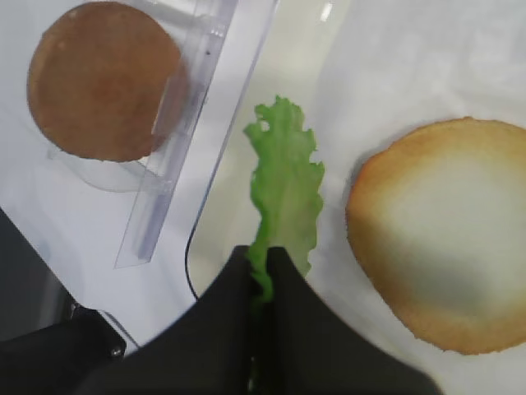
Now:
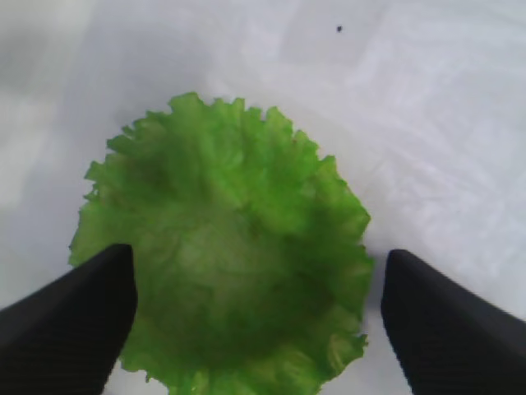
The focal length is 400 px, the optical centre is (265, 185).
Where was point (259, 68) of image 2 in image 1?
[486, 73]
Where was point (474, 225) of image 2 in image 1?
out of view
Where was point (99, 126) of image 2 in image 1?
[334, 140]
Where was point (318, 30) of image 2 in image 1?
out of view
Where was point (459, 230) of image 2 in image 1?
out of view
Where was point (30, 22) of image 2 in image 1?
[280, 66]
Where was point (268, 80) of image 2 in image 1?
[496, 82]
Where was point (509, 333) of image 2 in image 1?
on the gripper
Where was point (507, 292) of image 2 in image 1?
out of view
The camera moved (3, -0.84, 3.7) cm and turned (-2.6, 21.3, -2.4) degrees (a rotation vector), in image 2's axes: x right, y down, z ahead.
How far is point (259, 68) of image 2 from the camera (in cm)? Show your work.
In image 1: (486, 73)
Lens distortion: small
Without the rotation = (486, 73) rotated by (2.6, -21.3, 2.4) degrees = (324, 73)
Disparity in x = 324 - 259 = 65 px
Pixels from centre = 324 - 265 = 59 px
Depth = (focal length * move right - pixels from centre * move ahead) / disparity = (400 * 3 - 59 * 3.7) / 65 = (1200 - 218.3) / 65 = 981.7 / 65 = 15.1 cm
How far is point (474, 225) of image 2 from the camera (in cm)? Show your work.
In image 1: out of view, so can't triangulate
Depth by eye ~ 14.0 cm
